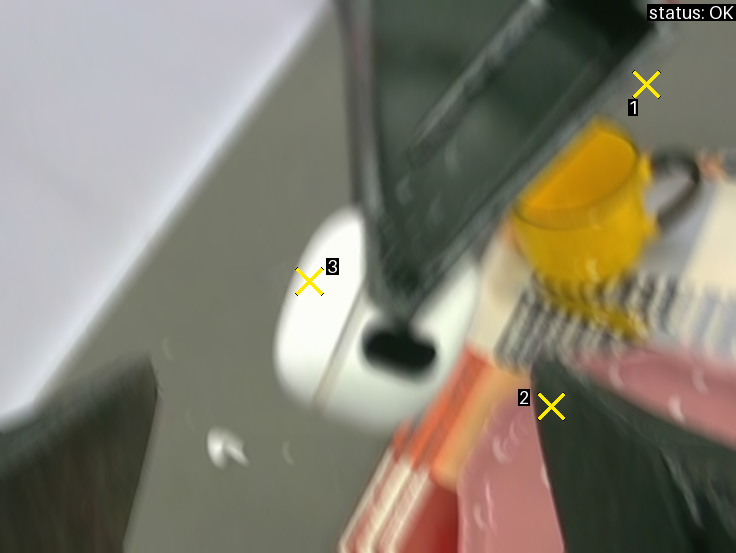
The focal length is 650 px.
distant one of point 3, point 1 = point 1
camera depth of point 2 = 5.4 inches
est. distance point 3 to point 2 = 2.4 inches
